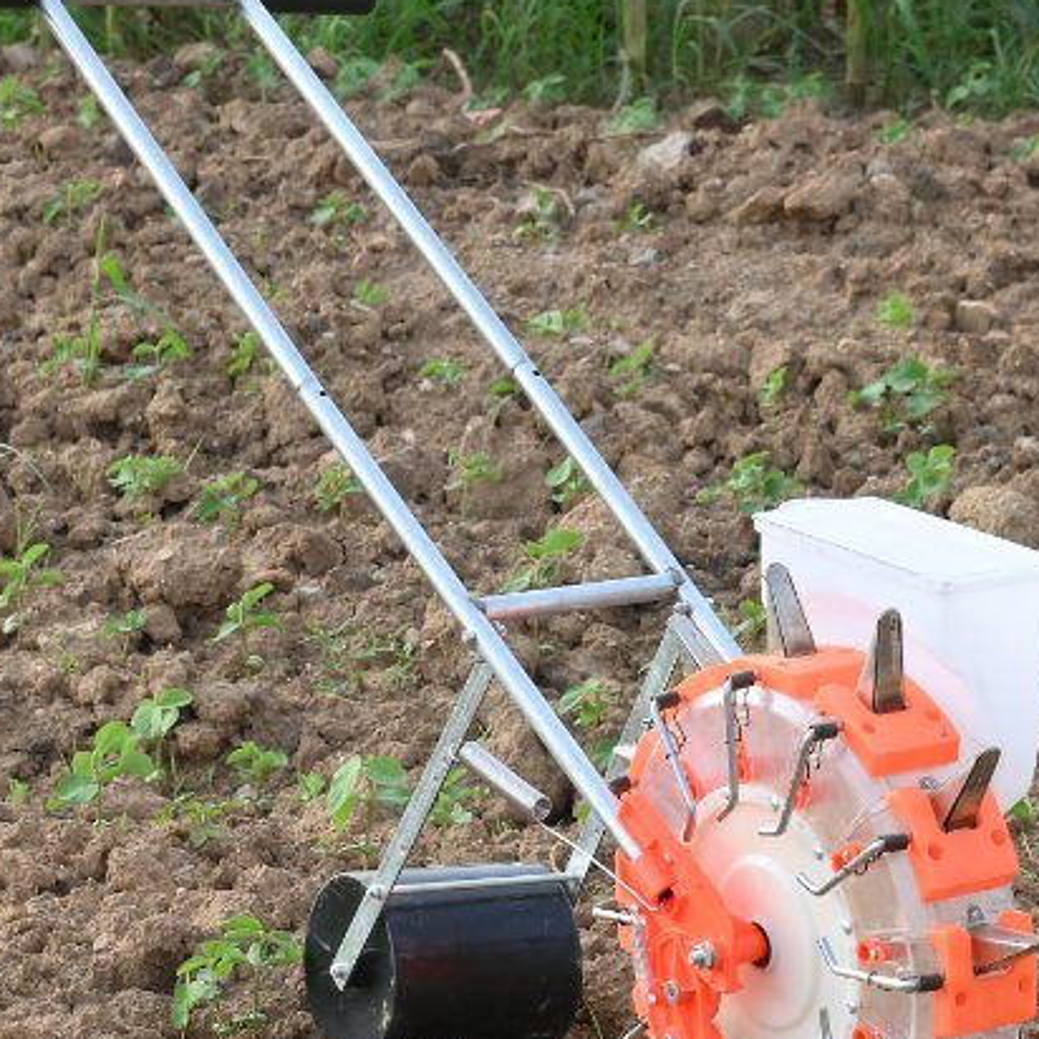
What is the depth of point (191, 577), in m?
10.453
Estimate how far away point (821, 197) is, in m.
13.148
